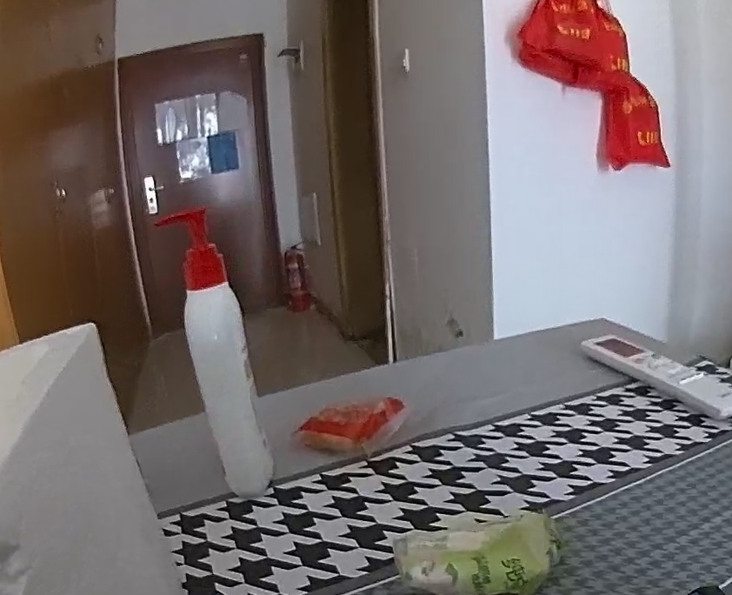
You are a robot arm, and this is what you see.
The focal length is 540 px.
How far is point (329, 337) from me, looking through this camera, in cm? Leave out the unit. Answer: 311.4
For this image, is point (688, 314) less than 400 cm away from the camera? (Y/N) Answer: Y
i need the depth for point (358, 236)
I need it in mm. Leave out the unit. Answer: 2881
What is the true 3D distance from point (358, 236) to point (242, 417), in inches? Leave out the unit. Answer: 101.0
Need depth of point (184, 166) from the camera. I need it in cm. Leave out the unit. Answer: 358.1
